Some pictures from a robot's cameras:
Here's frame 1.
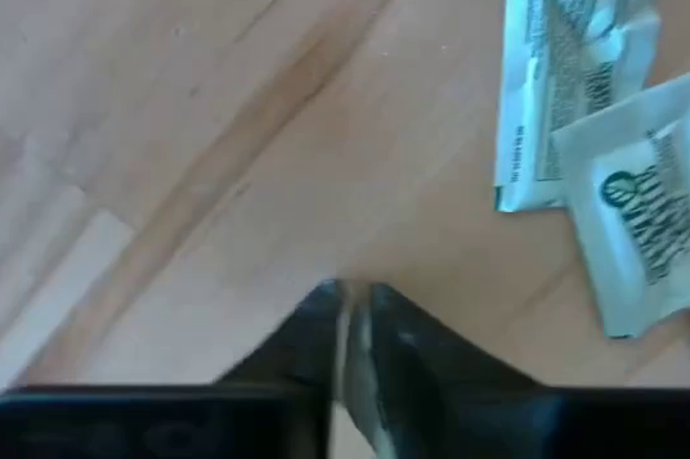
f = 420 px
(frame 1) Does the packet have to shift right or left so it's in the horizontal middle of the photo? left
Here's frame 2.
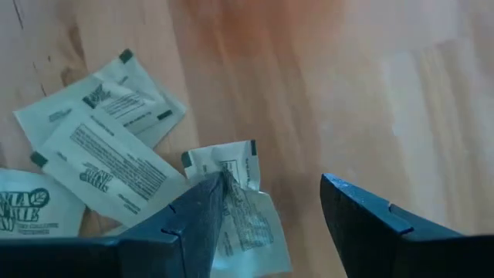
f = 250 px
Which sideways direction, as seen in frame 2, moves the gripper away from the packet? right
